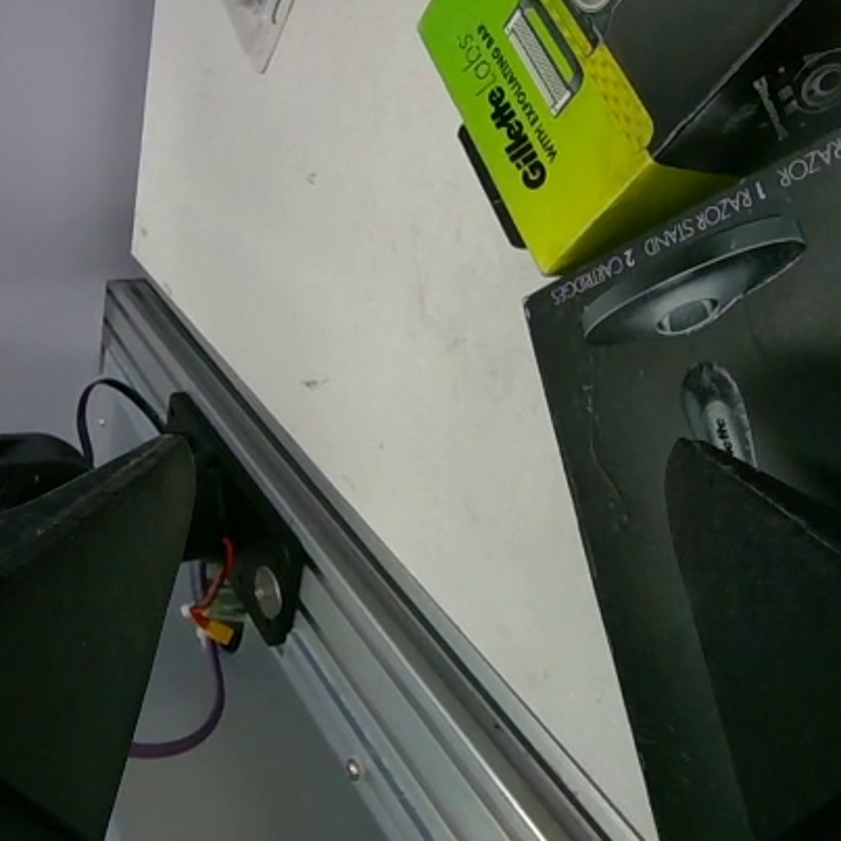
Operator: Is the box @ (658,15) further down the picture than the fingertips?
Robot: No
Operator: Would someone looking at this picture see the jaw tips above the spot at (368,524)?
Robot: Yes
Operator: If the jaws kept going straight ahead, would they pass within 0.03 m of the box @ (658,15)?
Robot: No
